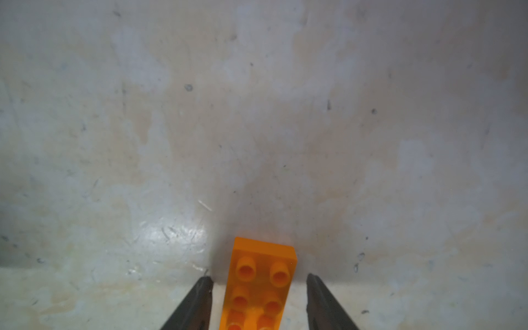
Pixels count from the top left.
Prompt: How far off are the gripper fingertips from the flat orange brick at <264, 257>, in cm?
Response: 1.6 centimeters.

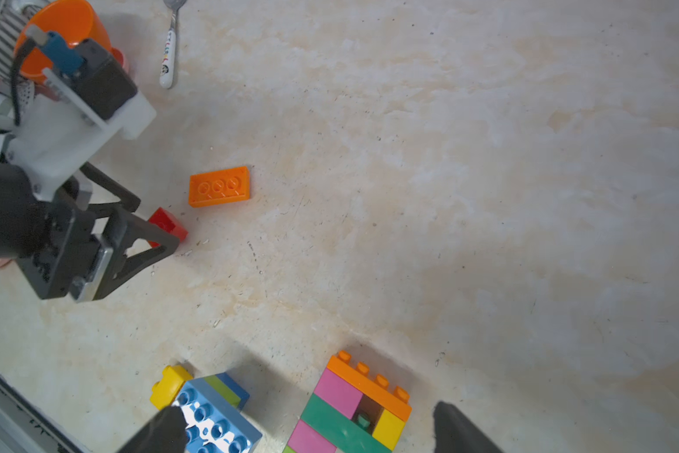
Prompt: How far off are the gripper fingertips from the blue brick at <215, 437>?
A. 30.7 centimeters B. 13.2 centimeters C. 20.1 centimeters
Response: B

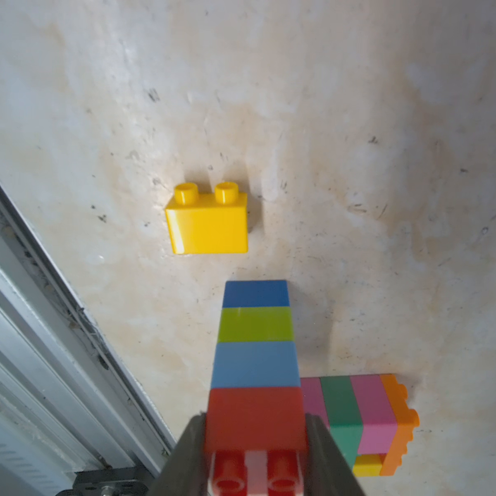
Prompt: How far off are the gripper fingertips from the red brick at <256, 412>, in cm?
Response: 1.0 centimeters.

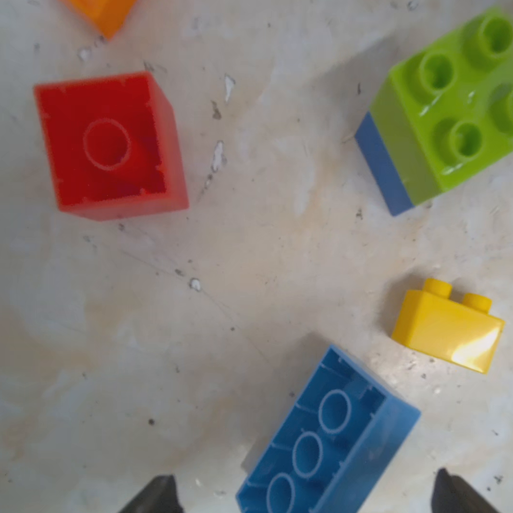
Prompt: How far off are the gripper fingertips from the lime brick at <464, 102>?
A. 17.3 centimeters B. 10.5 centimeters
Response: B

